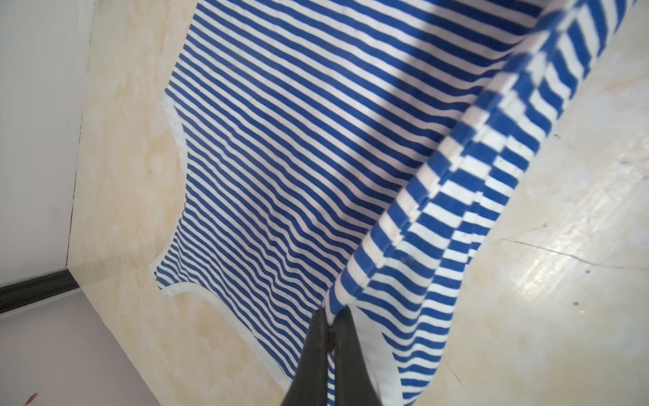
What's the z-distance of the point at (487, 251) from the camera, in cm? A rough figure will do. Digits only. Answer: 14
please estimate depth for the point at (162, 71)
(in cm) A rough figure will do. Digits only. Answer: 26
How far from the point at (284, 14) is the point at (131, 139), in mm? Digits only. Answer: 259
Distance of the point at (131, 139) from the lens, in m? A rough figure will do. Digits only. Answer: 0.30
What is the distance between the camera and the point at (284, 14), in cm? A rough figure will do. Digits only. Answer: 18
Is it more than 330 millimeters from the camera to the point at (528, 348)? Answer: no
